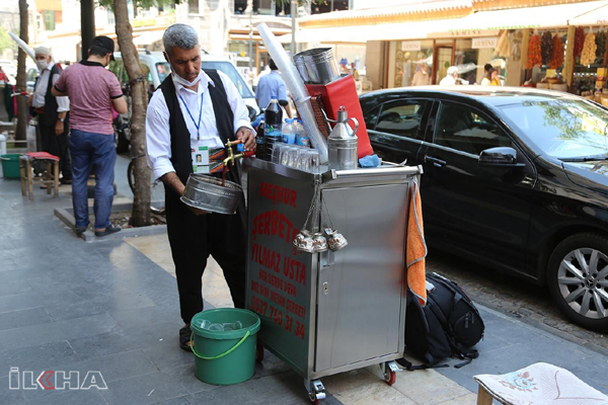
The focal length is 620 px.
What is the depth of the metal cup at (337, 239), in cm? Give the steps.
Endpoints: (329, 227), (336, 251)
Real size ≈ 11.8 cm
Size in the image = √((336 - 329)² + (251 - 227)²) = 25 px
Distance = focal length × real size / size in the image = 620 × 11.8 / 25 = 292.6 cm
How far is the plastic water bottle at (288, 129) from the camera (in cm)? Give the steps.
Endpoints: (288, 118), (288, 144)
Real size ≈ 14.2 cm
Size in the image = 144 - 118 = 26 px
Distance = focal length × real size / size in the image = 620 × 14.2 / 26 = 338.6 cm
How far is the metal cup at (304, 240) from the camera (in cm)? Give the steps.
Endpoints: (303, 228), (303, 251)
Real size ≈ 10.9 cm
Size in the image = 251 - 228 = 23 px
Distance = focal length × real size / size in the image = 620 × 10.9 / 23 = 293.8 cm
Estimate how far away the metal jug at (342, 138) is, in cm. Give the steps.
Endpoints: (343, 106), (342, 170)
Real size ≈ 31.6 cm
Size in the image = √((343 - 342)² + (170 - 106)²) = 64 px
Distance = focal length × real size / size in the image = 620 × 31.6 / 64 = 306.1 cm
